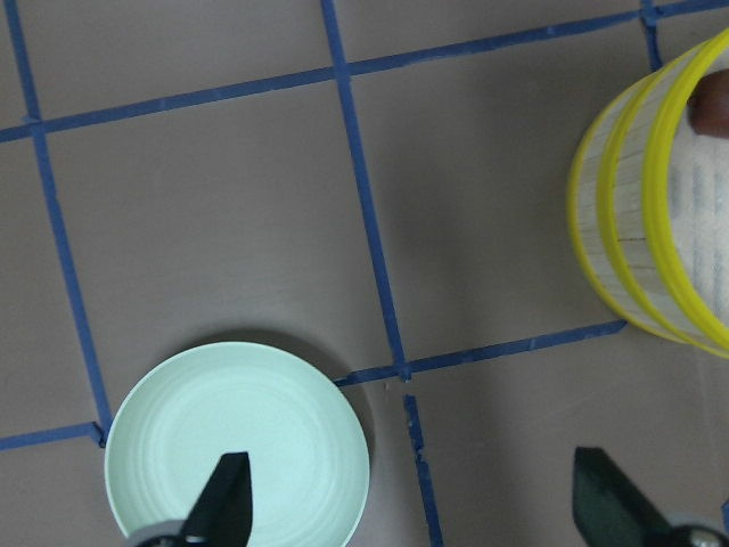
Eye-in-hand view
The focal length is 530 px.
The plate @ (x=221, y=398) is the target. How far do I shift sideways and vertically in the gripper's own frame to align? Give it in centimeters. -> It's 13.1 centimeters left and 7.0 centimeters down.
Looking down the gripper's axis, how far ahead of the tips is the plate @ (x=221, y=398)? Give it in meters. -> Still 0.254 meters.
